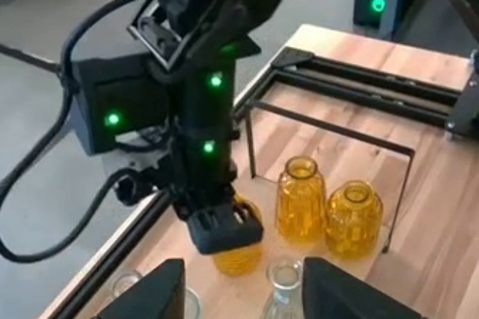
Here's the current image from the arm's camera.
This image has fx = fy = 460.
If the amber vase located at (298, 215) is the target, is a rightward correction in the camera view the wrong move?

no

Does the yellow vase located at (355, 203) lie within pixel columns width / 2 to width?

yes

